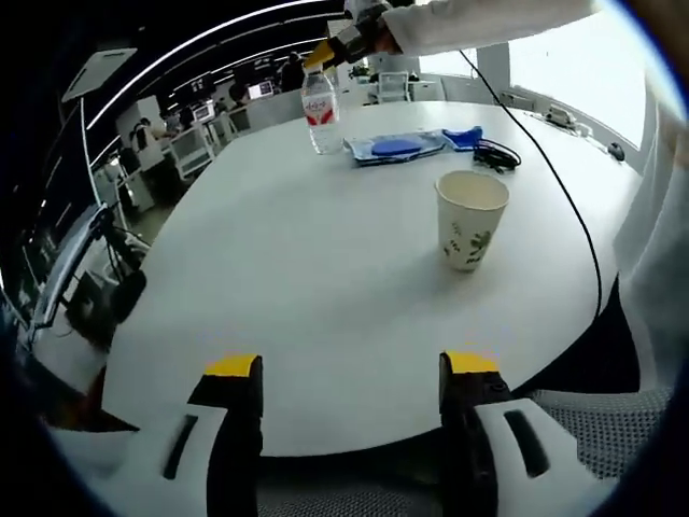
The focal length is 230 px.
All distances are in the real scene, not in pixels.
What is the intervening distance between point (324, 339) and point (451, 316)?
4.41 inches

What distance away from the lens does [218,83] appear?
6.953 feet

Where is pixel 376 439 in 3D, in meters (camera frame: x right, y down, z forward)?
(0.017, 0.128, 0.120)

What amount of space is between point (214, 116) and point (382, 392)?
3.734 m

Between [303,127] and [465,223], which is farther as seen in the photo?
[303,127]

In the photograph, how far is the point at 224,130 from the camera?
128.39 inches

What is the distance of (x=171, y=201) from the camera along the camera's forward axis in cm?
252.6

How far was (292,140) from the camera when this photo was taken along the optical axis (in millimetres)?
629

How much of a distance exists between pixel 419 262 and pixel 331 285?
9.3cm

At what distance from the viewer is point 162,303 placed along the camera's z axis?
0.236 meters

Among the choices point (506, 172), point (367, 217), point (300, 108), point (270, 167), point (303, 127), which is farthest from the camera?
point (300, 108)

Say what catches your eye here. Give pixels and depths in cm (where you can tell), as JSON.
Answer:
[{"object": "blue pouch", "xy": [396, 147], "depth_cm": 42.9}, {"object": "clear water bottle", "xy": [321, 106]}, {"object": "thin cable", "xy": [572, 205]}, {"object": "coiled black cable", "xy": [495, 157]}, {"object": "white table", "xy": [303, 269], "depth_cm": 24.4}, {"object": "patterned paper cup", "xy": [469, 225], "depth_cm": 16.6}]

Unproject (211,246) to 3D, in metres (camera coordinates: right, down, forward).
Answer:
(-0.217, -0.016, 0.306)

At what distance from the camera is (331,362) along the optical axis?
16.9cm

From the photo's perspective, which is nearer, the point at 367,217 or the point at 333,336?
the point at 333,336

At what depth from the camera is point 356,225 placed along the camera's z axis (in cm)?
28.3

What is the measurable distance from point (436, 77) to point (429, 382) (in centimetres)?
439.0

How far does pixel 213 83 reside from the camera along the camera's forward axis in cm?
207.0
